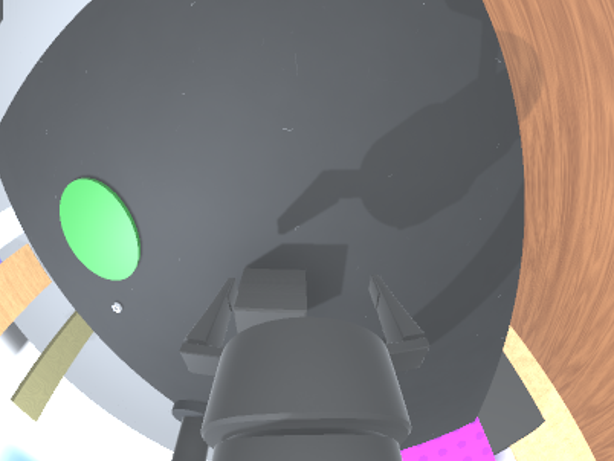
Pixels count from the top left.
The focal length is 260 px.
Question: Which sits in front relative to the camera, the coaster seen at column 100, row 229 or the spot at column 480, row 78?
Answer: The spot at column 480, row 78 is closest.

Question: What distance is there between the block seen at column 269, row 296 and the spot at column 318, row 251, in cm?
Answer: I get 5.0 centimeters.

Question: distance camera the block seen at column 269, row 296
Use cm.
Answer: 16.4 centimeters or so.

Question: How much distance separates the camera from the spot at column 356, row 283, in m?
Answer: Approximately 0.203 meters.

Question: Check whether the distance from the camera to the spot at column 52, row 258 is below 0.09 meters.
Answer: No.

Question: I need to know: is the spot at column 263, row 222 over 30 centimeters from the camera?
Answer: No.

